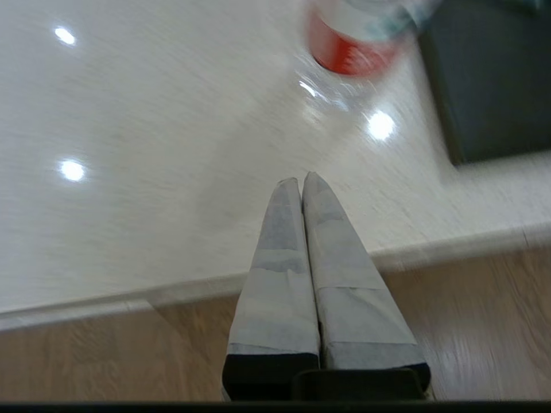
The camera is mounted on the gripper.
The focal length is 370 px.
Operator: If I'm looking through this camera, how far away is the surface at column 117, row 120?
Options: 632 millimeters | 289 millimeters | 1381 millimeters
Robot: 289 millimeters
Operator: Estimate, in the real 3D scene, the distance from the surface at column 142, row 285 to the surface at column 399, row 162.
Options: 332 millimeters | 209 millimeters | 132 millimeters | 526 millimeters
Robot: 209 millimeters
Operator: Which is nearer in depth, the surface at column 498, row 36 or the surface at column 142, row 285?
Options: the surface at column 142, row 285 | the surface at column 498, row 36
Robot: the surface at column 142, row 285
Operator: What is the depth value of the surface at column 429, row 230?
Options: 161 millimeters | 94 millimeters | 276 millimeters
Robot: 276 millimeters
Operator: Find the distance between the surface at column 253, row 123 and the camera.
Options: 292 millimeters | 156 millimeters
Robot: 292 millimeters
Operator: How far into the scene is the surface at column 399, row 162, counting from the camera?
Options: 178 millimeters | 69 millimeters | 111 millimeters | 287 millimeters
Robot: 287 millimeters
